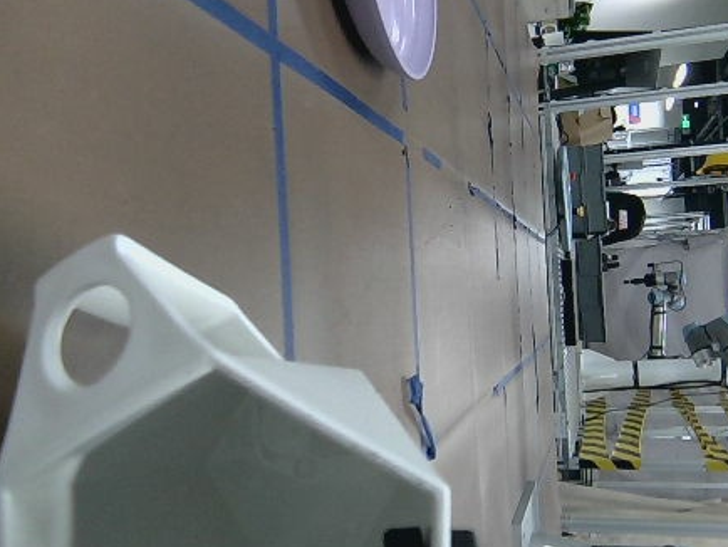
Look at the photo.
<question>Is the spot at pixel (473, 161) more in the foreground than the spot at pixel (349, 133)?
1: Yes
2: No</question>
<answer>2</answer>
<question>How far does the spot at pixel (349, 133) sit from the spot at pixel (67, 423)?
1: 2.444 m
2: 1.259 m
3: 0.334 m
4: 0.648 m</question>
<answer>3</answer>
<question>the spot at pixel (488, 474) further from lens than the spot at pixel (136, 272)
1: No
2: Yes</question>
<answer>2</answer>
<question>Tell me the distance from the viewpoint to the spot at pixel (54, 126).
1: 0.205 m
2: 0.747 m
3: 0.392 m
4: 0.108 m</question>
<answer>1</answer>
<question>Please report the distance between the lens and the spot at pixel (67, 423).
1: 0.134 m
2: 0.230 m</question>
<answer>1</answer>
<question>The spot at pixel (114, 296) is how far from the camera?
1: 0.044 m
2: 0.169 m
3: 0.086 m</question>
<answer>2</answer>
